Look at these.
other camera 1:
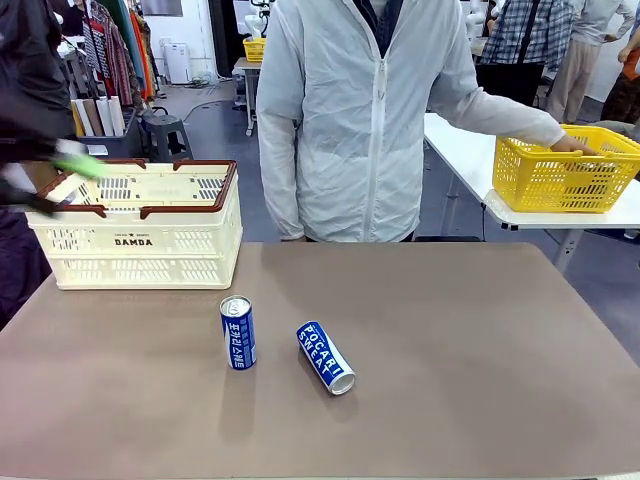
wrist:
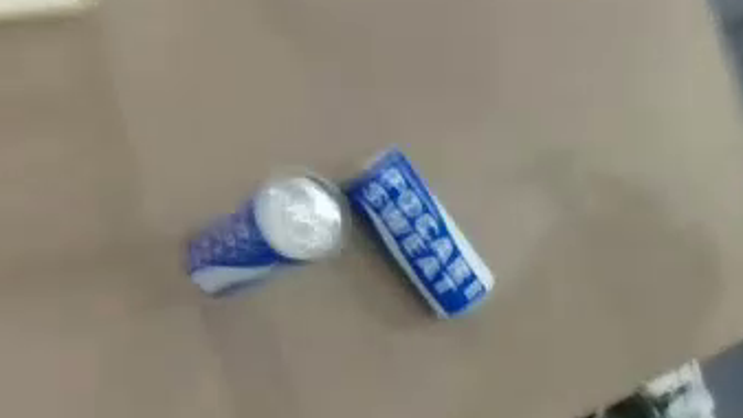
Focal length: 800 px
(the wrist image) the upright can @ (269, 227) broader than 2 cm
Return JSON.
{"result": true}
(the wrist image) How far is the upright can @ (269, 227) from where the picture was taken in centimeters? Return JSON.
{"result_cm": 41.9}
